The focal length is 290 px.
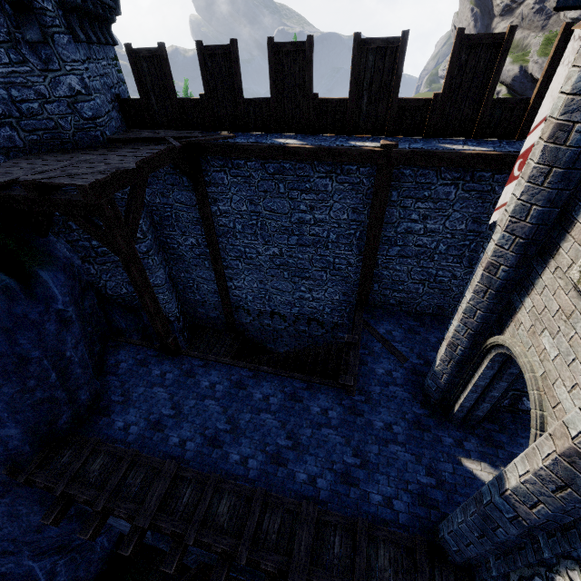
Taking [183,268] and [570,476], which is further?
[183,268]

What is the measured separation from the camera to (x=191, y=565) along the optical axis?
25.6 ft

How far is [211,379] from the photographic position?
7.88m

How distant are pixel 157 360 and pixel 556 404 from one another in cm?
862

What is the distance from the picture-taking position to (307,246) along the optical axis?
9047mm

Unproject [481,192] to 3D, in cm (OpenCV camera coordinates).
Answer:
(453, -231, 688)

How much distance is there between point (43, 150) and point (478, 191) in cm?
1041

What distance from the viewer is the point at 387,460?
6.21 meters

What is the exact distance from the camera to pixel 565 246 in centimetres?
378

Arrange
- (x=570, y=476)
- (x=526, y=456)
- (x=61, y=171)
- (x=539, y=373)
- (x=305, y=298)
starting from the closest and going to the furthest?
(x=570, y=476)
(x=526, y=456)
(x=539, y=373)
(x=61, y=171)
(x=305, y=298)

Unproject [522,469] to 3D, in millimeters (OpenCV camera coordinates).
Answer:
(2504, 1936, 3137)

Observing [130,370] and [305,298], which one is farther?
[305,298]

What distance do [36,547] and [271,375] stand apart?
291 inches

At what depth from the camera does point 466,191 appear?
22.8 feet

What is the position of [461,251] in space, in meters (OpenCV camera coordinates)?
(4.65, -1.05, 7.90)

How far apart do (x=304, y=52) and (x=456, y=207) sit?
5211mm

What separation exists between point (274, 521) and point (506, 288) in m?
5.84

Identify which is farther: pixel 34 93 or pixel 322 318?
pixel 322 318

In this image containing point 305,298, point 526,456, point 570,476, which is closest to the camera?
point 570,476

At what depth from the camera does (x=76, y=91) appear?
6.46 metres

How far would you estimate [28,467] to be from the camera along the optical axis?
623 cm

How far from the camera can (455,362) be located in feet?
19.8

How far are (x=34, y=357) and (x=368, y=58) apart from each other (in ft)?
32.3
